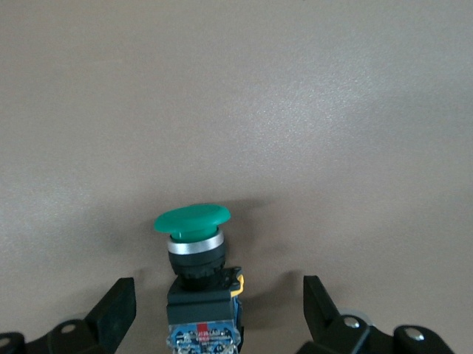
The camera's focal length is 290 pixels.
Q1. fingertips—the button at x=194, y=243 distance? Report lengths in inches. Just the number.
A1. 1.6

